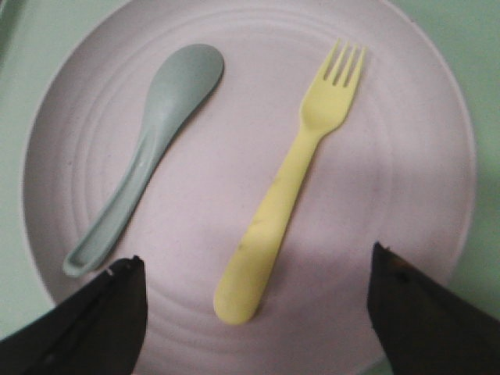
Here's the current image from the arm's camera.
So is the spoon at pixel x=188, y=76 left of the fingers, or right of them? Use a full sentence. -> For alignment with the spoon at pixel x=188, y=76, the direction of travel is left.
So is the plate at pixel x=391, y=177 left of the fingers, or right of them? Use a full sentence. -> For alignment with the plate at pixel x=391, y=177, the direction of travel is right.
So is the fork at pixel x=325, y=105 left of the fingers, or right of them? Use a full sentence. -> For alignment with the fork at pixel x=325, y=105, the direction of travel is right.
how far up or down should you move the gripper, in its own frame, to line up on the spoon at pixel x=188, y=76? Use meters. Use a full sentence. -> For the arm to point straight at the spoon at pixel x=188, y=76, its up/down shift in the gripper's own frame is 0.048m up.
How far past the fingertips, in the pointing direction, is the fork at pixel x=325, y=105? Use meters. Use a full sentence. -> Only counting the approach direction, the fork at pixel x=325, y=105 is forward of the fingertip plane by 0.118m.
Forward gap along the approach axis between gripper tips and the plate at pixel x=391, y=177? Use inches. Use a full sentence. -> Measured along the approach axis, the fingertips are short of the plate at pixel x=391, y=177 by 3.7in.
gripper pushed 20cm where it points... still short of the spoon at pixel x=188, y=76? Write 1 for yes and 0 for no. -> 0
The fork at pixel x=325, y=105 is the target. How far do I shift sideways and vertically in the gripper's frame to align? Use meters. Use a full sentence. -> The in-plane displacement from the gripper axis to the fork at pixel x=325, y=105 amounts to 0.040m right and 0.033m up.
